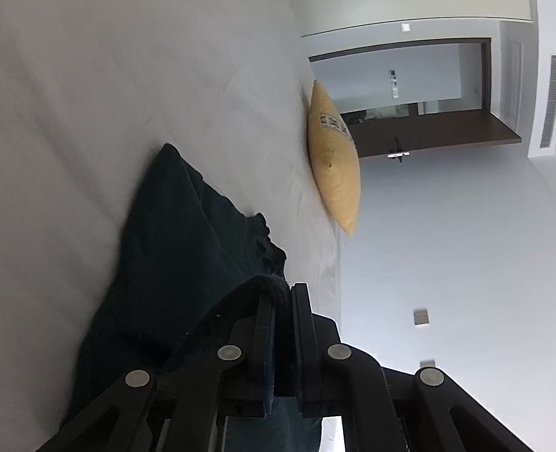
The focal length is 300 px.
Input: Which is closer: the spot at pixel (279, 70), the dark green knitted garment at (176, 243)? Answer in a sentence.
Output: The dark green knitted garment at (176, 243) is the nearer one.
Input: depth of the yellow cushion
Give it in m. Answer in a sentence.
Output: Its depth is about 0.834 m.
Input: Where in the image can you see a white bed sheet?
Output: (74, 73)
